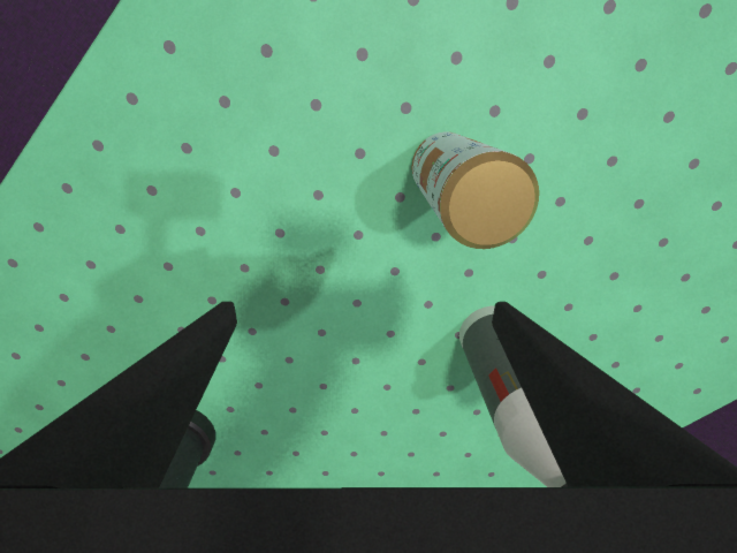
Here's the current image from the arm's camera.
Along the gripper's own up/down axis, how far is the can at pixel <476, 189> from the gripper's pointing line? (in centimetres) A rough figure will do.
3 up
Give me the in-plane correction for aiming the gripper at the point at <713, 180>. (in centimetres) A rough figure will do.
31 right, 1 up
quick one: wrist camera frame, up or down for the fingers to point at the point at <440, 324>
down
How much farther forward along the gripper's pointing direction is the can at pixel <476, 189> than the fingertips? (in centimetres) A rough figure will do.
7
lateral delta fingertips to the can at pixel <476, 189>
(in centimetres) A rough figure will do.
6 right
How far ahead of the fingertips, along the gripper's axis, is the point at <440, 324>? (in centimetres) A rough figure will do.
20
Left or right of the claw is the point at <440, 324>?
right
